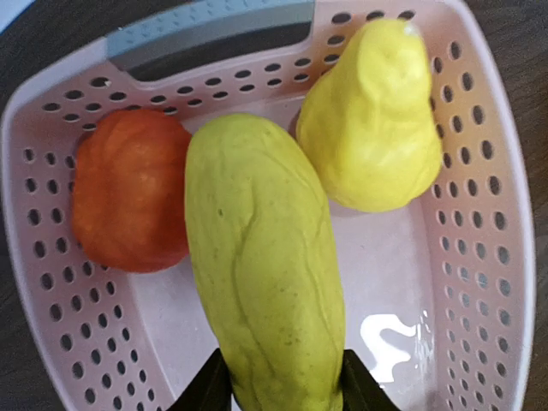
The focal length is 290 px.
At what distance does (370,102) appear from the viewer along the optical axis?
9.0 centimetres

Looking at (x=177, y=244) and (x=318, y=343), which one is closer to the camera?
(x=318, y=343)

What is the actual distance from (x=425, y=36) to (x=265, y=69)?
0.079 m

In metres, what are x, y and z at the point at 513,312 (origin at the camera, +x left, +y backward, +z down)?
(-0.100, -0.092, 0.043)

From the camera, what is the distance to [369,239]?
167mm

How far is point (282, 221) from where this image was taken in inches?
2.90

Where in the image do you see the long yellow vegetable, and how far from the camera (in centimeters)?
[265, 257], 7.2 centimeters

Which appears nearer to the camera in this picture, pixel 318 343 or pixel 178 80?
pixel 318 343

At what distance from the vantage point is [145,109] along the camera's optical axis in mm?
120

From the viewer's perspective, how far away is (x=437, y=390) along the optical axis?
0.544 ft

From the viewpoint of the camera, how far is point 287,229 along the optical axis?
7.3cm

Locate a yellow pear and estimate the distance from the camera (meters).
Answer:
[372,120], 0.095 meters

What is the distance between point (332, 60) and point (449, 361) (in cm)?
19.4

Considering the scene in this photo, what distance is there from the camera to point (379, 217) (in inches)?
6.53

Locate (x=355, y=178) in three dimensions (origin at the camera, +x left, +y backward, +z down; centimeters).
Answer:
(-3.0, -11.1, -1.4)

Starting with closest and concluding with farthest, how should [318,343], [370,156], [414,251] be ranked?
[318,343]
[370,156]
[414,251]

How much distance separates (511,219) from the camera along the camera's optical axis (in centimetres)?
8.9

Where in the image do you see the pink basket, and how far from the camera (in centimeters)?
(488, 257), 10.7 centimeters

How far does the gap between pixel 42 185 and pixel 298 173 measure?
122mm
